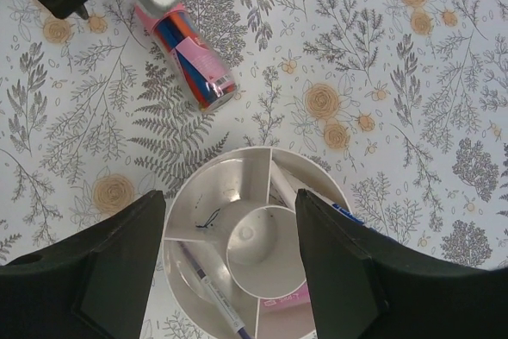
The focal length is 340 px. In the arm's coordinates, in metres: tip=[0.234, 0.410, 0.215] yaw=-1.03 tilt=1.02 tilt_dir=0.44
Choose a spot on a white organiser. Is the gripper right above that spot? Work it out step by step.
White organiser: pixel (214, 210)
Where the gripper would land: (205, 199)
Error right in the picture ≈ 0.009 m
Error up in the picture ≈ -0.010 m
Picture right, in the arm's axes = (cos(yaw), sin(yaw)) = (cos(-1.03), sin(-1.03)) = (0.515, -0.857)
Picture up, in the arm's axes = (-sin(yaw), cos(yaw)) = (0.857, 0.515)
Move = error right * picture right + error up * picture up = 0.009 * (0.515, -0.857) + (-0.010) * (0.857, 0.515) = (-0.004, -0.013) m
New position = tip + move = (0.234, 0.410) + (-0.004, -0.013) = (0.230, 0.397) m
Distance to move = sqrt((-0.004)^2 + (-0.013)^2) = 0.014 m
Lined up (within 0.02 m)? 0.014 < 0.02, so yes
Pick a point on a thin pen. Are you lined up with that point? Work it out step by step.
Thin pen: pixel (224, 307)
Where the gripper would land: (205, 199)
Error right in the picture ≈ 0.011 m
Error up in the picture ≈ -0.080 m
Picture right, in the arm's axes = (cos(yaw), sin(yaw)) = (cos(-1.03), sin(-1.03)) = (0.515, -0.857)
Picture up, in the arm's axes = (-sin(yaw), cos(yaw)) = (0.857, 0.515)
Move = error right * picture right + error up * picture up = 0.011 * (0.515, -0.857) + (-0.080) * (0.857, 0.515) = (-0.063, -0.051) m
New position = tip + move = (0.234, 0.410) + (-0.063, -0.051) = (0.171, 0.359) m
Distance to move = sqrt((-0.063)^2 + (-0.051)^2) = 0.081 m
Lined up (within 0.02 m)? 0.081 >= 0.02, so no
